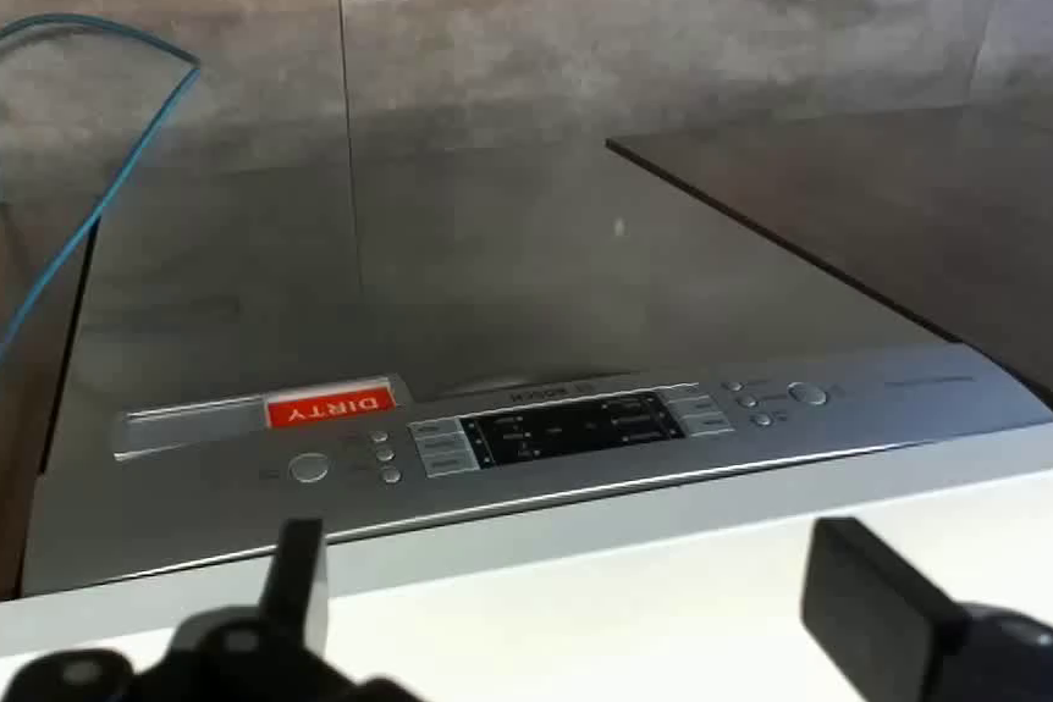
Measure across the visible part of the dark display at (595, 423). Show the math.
Real size ≈ 11.7 cm
Edges: (470, 443), (667, 413)
Size in pixels = √((667 - 470)² + (443 - 413)²) = 199 px
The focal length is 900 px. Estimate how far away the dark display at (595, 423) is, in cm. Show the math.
Depth = focal length × real size / size in pixels = 900 × 11.7 / 199 = 52.9 cm
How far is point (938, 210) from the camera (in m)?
0.831
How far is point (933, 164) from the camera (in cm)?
96.7
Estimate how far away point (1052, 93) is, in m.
1.313
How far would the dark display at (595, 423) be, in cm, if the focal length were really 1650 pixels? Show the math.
Depth = focal length × real size / size in pixels = 1650 × 11.7 / 199 = 97.0 cm
